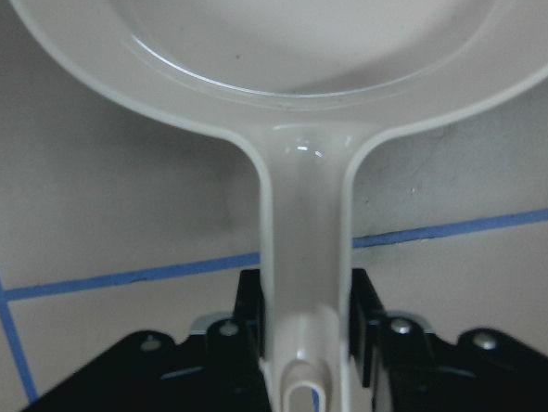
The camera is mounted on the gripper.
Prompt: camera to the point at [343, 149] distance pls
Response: 0.151 metres

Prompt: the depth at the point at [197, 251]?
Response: 0.333 metres

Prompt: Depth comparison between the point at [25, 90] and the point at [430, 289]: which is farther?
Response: the point at [430, 289]

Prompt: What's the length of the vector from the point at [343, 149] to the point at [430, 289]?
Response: 0.239 metres

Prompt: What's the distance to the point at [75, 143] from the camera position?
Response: 0.310 metres

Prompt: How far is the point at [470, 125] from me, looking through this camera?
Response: 0.319 metres

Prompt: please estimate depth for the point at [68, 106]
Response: 0.303 metres

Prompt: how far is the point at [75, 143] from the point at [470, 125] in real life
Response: 0.288 metres

